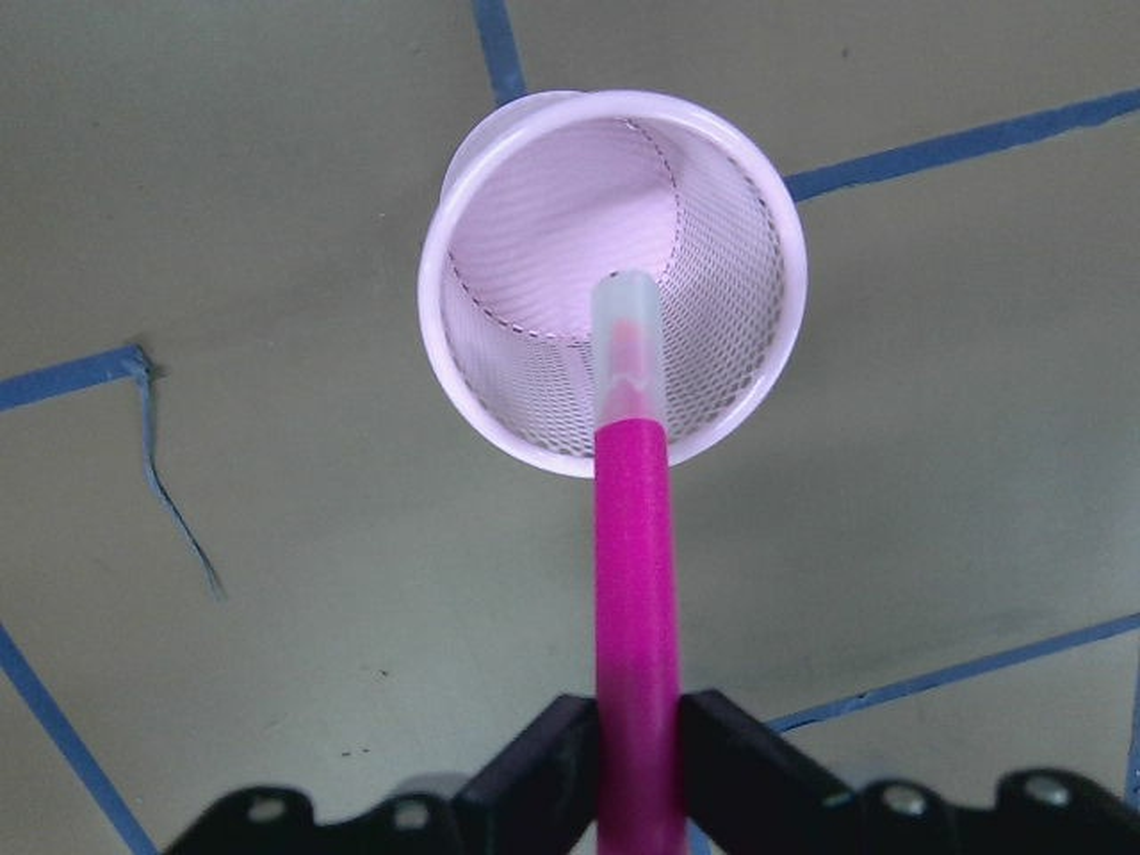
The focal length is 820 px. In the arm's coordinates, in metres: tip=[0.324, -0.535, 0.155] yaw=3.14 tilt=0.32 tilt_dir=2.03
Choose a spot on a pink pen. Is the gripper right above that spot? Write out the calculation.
Pink pen: pixel (638, 681)
Going straight down, the gripper lands at: (636, 731)
Error right in the picture: about -0.001 m
Error up in the picture: about 0.019 m
Picture right, in the arm's axes = (cos(yaw), sin(yaw)) = (cos(3.14), sin(3.14)) = (-1.000, 0.002)
Picture up, in the arm's axes = (-sin(yaw), cos(yaw)) = (-0.002, -1.000)
Move = error right * picture right + error up * picture up = -0.001 * (-1.000, 0.002) + 0.019 * (-0.002, -1.000) = (0.001, -0.019) m
Target = tip + move = (0.324, -0.535) + (0.001, -0.019) = (0.325, -0.554) m
Distance to move = sqrt(0.001^2 + (-0.019)^2) = 0.019 m
Lined up (within 0.02 m)? 0.019 < 0.02, so yes
